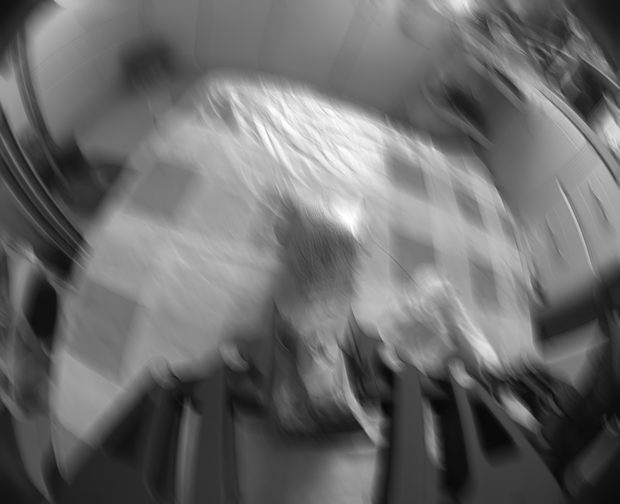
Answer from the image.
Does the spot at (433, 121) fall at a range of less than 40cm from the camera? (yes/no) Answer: no
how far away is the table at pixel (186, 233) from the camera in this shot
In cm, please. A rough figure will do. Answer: 15
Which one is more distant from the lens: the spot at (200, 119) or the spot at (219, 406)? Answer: spot at (200, 119)
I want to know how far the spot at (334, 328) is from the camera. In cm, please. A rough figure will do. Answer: 9
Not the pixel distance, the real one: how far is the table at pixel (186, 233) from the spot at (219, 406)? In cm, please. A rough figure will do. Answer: 12
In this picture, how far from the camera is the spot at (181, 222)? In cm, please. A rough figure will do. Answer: 15
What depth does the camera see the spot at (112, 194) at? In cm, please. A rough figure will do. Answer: 55
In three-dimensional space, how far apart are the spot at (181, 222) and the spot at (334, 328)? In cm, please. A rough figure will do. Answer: 13
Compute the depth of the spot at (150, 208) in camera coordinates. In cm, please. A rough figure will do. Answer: 15
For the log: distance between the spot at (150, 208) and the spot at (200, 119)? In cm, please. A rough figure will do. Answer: 11
